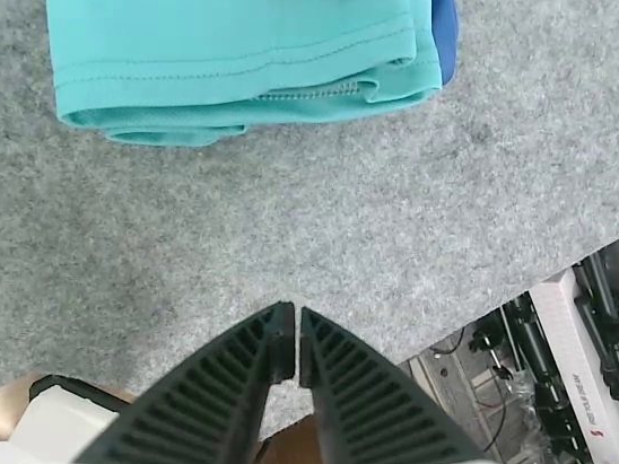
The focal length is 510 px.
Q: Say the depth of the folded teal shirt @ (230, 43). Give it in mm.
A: That's 198 mm.
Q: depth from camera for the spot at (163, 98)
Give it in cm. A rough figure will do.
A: I'd estimate 19 cm.
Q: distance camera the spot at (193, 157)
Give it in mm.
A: The depth is 257 mm.
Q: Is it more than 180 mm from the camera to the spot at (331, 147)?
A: yep
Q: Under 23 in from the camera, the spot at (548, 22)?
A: yep
